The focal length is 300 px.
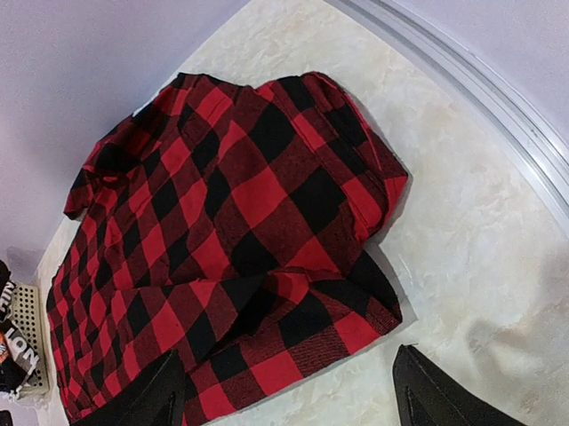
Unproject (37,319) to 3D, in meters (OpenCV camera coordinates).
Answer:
(-0.605, 0.264, 0.533)

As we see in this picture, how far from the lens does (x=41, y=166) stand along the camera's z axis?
456mm

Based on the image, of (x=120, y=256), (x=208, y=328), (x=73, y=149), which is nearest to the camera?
(x=208, y=328)

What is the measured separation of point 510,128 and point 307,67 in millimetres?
198

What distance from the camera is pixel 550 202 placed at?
14.4cm

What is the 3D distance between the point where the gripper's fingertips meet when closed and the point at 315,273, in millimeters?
109

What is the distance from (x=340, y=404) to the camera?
183 mm

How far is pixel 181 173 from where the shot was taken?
0.33m

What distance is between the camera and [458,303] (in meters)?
0.16

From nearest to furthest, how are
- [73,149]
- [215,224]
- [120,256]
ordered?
[215,224] < [120,256] < [73,149]

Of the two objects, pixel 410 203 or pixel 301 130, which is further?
pixel 301 130

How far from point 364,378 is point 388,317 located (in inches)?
2.12

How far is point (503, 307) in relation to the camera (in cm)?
14.7

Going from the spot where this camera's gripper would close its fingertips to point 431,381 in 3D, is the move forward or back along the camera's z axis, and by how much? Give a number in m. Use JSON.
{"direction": "back", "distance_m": 0.026}

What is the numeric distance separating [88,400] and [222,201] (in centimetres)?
39.2

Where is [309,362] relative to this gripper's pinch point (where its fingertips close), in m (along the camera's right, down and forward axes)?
(0.014, 0.046, 0.089)

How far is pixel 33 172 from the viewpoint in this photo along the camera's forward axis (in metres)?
0.45

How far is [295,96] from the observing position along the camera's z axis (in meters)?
0.24

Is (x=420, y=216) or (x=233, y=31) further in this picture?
(x=233, y=31)

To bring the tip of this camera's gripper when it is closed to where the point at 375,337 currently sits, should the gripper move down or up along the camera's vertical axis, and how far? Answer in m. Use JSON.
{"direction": "down", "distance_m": 0.024}

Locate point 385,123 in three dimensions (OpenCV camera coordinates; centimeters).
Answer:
(7.8, -6.9, 22.1)

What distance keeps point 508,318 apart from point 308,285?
13.3 centimetres

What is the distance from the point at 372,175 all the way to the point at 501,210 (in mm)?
93

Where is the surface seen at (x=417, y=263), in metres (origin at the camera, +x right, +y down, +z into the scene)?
(0.086, 0.034, 0.185)

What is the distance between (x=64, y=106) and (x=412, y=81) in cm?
51.4

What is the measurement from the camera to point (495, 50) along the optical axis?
18.0 cm

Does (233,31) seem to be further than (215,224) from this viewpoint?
Yes
